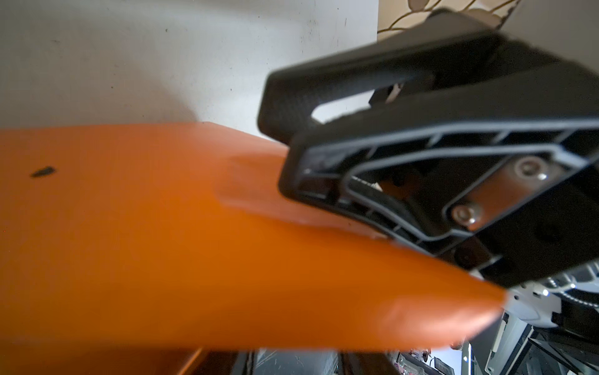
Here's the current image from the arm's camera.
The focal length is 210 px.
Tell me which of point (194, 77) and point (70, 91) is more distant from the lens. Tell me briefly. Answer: Point (194, 77) is farther.
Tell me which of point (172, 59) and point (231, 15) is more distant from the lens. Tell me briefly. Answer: Point (231, 15) is farther.
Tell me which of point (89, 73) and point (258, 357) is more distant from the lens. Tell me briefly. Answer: Point (258, 357) is farther.
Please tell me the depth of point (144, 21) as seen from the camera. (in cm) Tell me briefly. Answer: It's about 15.0 centimeters away.
